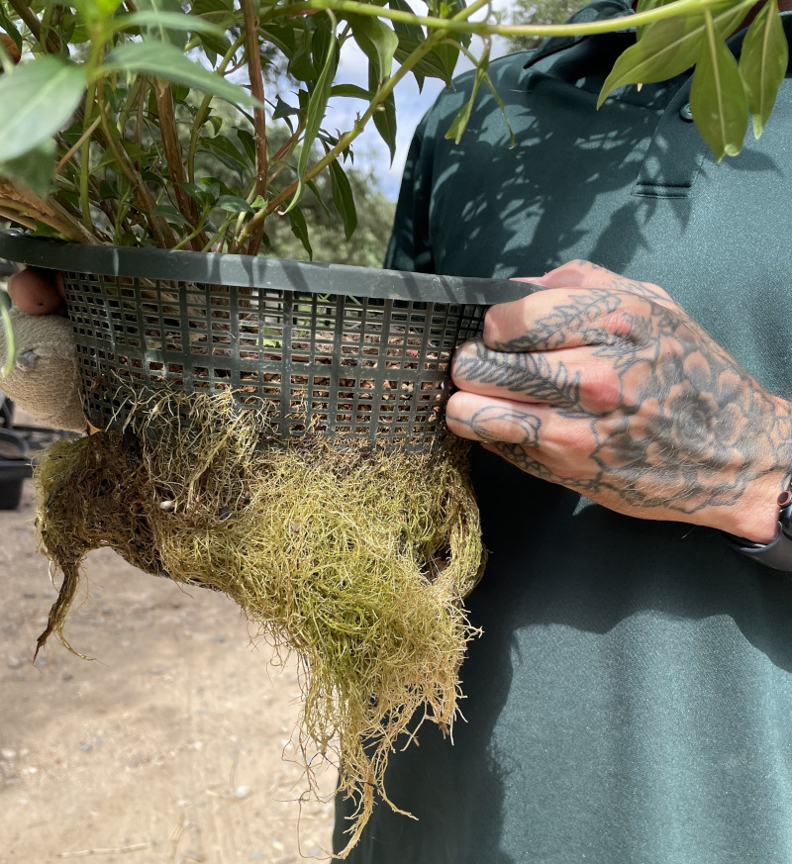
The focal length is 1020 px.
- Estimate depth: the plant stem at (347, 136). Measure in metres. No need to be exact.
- 0.37 metres
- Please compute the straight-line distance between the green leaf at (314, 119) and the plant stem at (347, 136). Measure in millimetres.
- 28 millimetres
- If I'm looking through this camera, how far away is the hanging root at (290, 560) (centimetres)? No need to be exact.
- 38 centimetres
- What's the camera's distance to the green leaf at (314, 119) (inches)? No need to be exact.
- 14 inches
